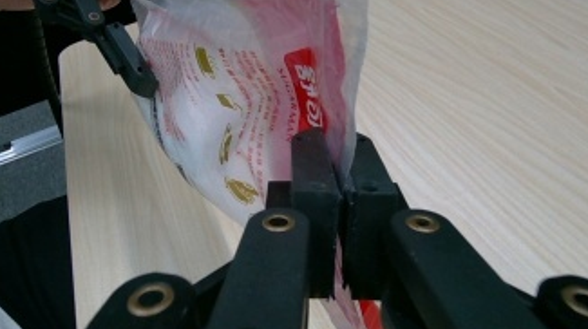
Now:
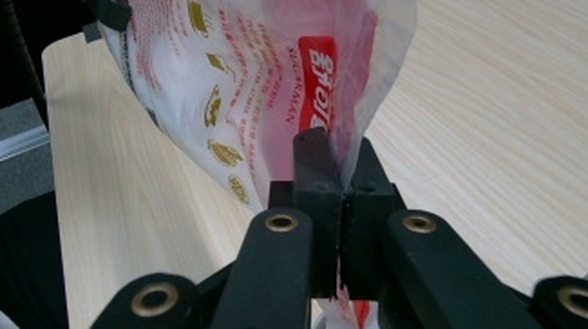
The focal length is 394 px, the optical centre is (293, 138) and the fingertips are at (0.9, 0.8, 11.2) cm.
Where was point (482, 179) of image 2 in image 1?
[506, 198]
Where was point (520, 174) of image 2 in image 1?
[547, 194]
